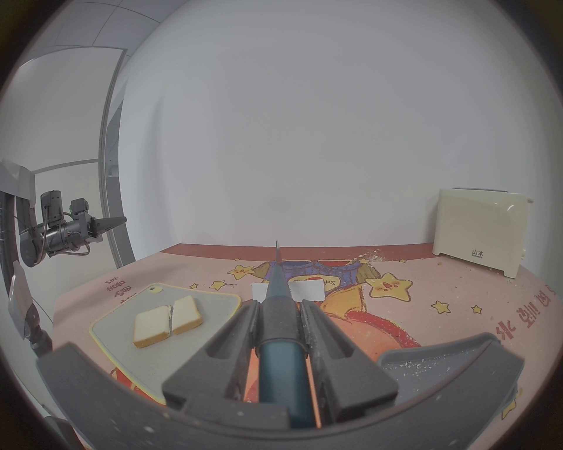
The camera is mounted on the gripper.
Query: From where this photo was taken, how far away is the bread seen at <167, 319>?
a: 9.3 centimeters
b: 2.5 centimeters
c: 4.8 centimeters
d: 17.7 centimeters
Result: d
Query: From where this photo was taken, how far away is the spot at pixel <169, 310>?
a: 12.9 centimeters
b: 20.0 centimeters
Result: b
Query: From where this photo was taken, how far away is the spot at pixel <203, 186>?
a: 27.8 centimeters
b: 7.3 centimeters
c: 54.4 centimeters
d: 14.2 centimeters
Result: c
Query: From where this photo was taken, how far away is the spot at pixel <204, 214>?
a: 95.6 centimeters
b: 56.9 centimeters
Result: b
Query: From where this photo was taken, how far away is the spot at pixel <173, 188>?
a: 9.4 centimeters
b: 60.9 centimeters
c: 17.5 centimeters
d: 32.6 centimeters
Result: b
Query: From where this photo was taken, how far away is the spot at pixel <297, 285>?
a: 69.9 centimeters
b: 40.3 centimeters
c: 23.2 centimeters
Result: c
